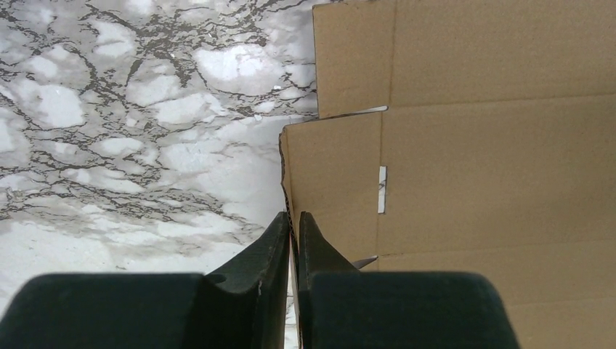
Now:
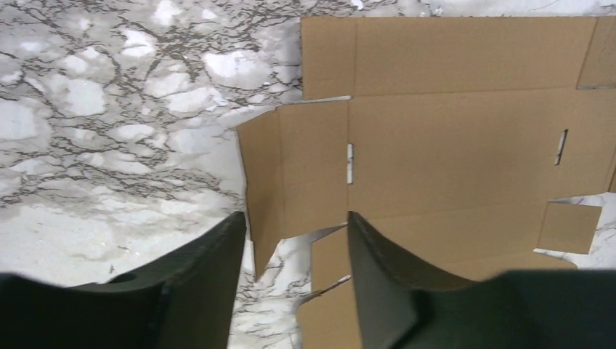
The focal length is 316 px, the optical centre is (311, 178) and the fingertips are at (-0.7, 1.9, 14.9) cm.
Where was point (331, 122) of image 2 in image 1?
[360, 139]
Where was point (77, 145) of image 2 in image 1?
[59, 160]
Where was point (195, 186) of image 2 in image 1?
[194, 208]
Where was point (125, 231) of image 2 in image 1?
[122, 251]
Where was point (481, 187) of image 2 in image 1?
[559, 220]
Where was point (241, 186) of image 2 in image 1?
[249, 210]
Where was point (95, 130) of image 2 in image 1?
[77, 144]
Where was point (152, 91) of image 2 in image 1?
[137, 98]
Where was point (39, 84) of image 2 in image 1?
[7, 91]
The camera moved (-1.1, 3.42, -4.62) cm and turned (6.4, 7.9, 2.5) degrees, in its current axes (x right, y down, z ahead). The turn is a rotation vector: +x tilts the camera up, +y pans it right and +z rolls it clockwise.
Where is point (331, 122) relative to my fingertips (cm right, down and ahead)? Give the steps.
Match in image 1: (360, 139)
Lens distortion: small
With the camera's turn undone = (360, 139) rotated by (-6.4, -7.9, -2.5) degrees = (315, 174)
Disparity in y = 174 - 122 = 52 px
Pixels from centre = 174 - 178 = -4 px
Depth = (focal length · move down - pixels from centre · move ahead) / disparity = (316 · 3.42 - (-4) · (-4.62)) / 52 = (1080.72 - 18.48) / 52 = 1062.24 / 52 = 20.4 cm
Right of the camera = (x - centre x) · depth / focal length = (331 - 311) · 20.4 / 316 = 1.3 cm
Down from the camera = (y - centre y) · depth / focal length = (122 - 178) · 20.4 / 316 = -3.6 cm
From the fingertips = (right, down, depth) - fingertips = (1.3, -3.6, 20.4) - (-0.7, 1.9, 14.9) = (2.0, -5.5, 5.5) cm
Would the fingertips close on that exact spot? no
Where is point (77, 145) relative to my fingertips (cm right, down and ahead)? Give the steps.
Match in image 1: (59, 160)
Lens distortion: small
With the camera's turn undone = (59, 160) rotated by (-6.4, -7.9, -2.5) degrees = (-22, 209)
Disparity in x = -22 - 77 = -99 px
Pixels from centre = -22 - 311 = -333 px
Depth = (focal length · move right - pixels from centre · move ahead) / disparity = (316 · (-1.1) - (-333) · (-4.62)) / (-99) = (-347.6 - 1538.46) / (-99) = -1886.06 / (-99) = 19.1 cm
Right of the camera ≈ -14.3 cm
Down from the camera ≈ -2.0 cm
From the fingertips = (right, down, depth) - fingertips = (-14.3, -2.0, 19.1) - (-0.7, 1.9, 14.9) = (-13.6, -3.9, 4.2) cm
Would the fingertips close on that exact spot? no
